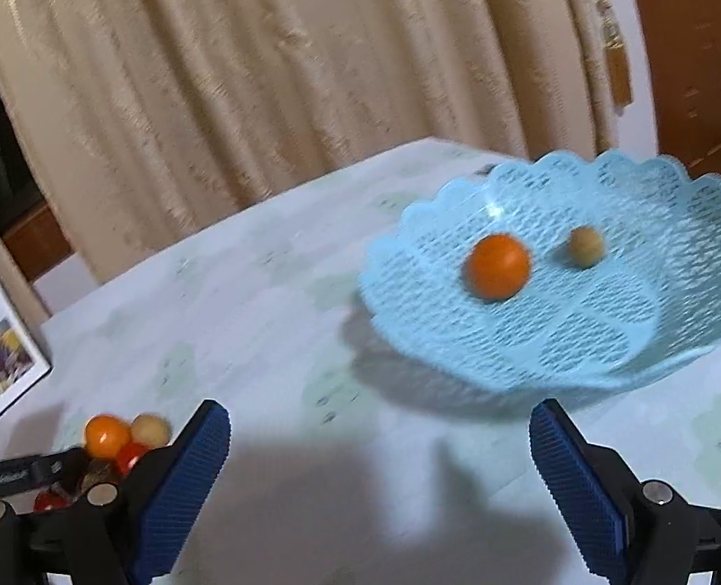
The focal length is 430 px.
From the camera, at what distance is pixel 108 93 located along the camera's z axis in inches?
21.45

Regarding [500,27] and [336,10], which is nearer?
[336,10]

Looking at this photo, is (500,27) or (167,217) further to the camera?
(500,27)

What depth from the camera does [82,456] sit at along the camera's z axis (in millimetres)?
236

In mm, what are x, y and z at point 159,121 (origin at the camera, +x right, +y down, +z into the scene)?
(-363, -305, 669)

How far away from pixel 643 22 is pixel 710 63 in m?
0.54

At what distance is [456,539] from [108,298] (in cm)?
51.7

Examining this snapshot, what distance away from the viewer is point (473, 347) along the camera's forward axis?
0.22 meters

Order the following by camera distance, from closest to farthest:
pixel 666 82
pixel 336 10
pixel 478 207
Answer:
pixel 478 207, pixel 336 10, pixel 666 82

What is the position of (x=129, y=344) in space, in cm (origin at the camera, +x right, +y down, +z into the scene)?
(-23.9, 5.3, 39.6)

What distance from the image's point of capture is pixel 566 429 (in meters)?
0.09

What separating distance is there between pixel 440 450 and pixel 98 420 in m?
0.22

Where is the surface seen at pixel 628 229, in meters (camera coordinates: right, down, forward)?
(0.174, -0.041, 0.239)

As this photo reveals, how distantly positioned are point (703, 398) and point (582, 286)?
104 millimetres

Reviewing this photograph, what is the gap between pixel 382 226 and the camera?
1.317ft

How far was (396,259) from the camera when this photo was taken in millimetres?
251

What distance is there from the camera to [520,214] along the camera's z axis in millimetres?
283

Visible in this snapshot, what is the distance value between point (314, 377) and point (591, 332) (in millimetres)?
162

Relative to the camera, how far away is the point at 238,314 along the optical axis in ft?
1.19

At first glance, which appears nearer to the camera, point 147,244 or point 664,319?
point 664,319

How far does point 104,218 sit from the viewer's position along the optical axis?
690 mm

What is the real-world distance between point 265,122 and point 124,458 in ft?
2.23

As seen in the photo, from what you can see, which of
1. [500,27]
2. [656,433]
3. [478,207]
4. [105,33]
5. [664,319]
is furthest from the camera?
[500,27]
